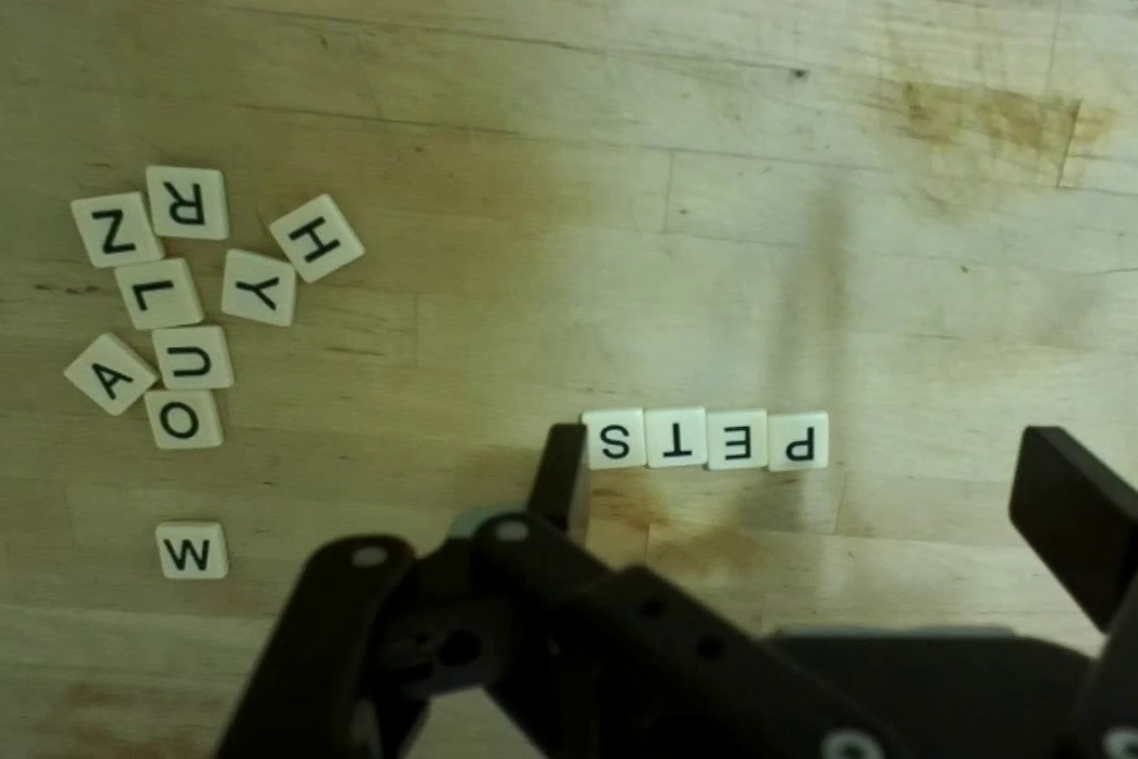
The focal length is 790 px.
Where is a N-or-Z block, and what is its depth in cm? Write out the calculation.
Location: (117, 231)
Edge pixels: (109, 196), (123, 264)
Size in the image = √((123 - 109)² + (264 - 196)²) = 69 px
Actual size ≈ 1.8 cm
Depth = focal length × actual size / size in the image = 790 × 1.8 / 69 = 20.6 cm
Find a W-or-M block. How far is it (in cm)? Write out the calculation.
Location: (190, 550)
Edge pixels: (158, 552), (225, 550)
Size in the image = √((225 - 158)² + (552 - 550)²) = 67 px
Actual size ≈ 2.0 cm
Depth = focal length × actual size / size in the image = 790 × 2.0 / 67 = 23.6 cm
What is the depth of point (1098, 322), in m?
0.238
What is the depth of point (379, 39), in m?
0.205
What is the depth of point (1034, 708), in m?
0.084
